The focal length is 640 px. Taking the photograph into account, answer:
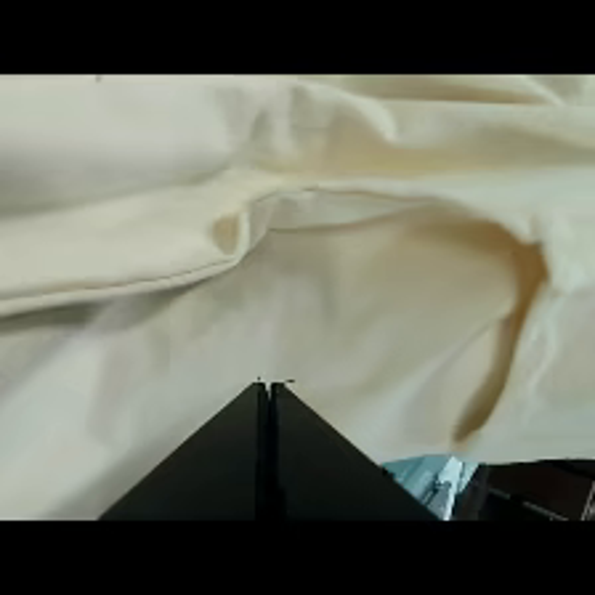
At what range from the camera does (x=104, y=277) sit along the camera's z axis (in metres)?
0.17
